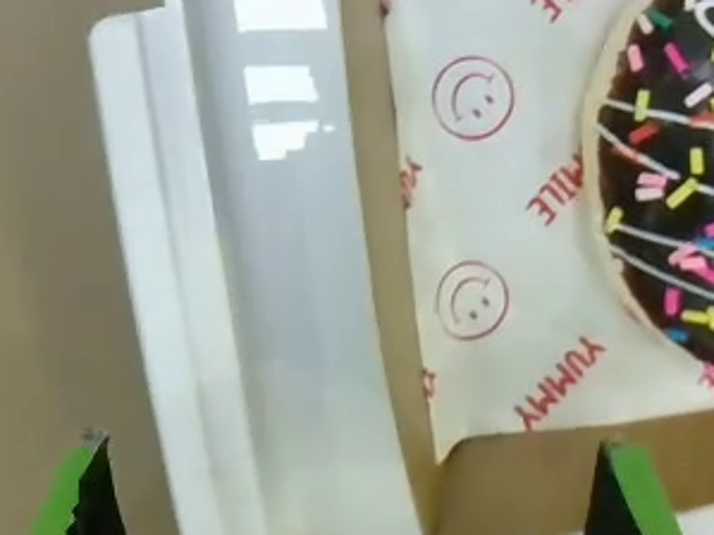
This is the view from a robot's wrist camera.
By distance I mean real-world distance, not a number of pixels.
Measured point to point, the point at (481, 192) and the point at (282, 146) are 4 centimetres apart.
Given the point at (8, 419) and the point at (268, 51), the farther one from the lens is the point at (8, 419).
From the viewpoint of this photo, the point at (292, 304) is 18 centimetres away.
The point at (481, 192) appears at a camera distance of 18 centimetres.
Measured from the camera, the point at (158, 39) is 16 centimetres away.
The distance of the point at (292, 304) from the point at (8, 419) is about 8 centimetres.
The point at (268, 51) and the point at (158, 39) are 2 centimetres apart.
